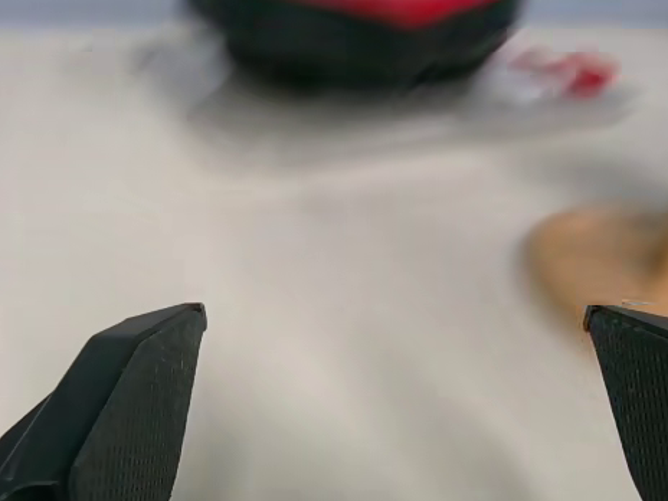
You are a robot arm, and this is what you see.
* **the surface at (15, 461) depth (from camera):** 5.8 cm
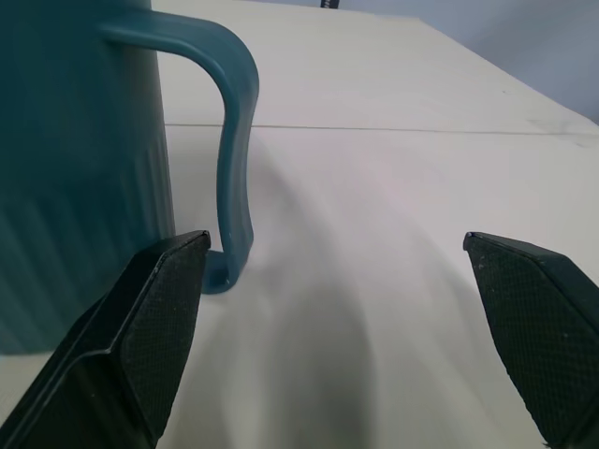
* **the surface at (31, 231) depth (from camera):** 7.8 cm
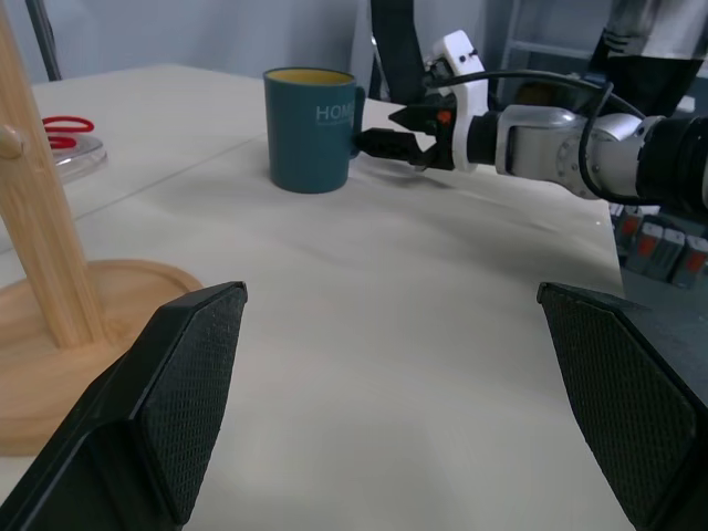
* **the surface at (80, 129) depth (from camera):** 43.4 cm
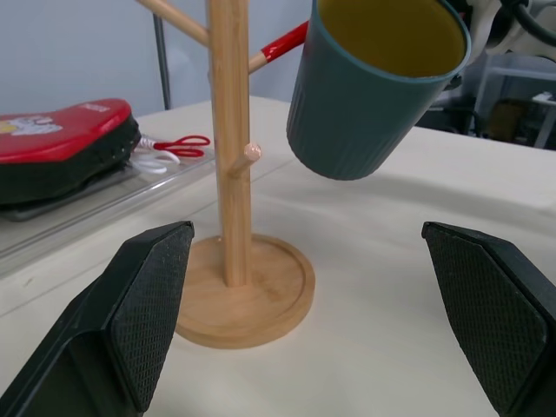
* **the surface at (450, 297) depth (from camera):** 8.7 cm
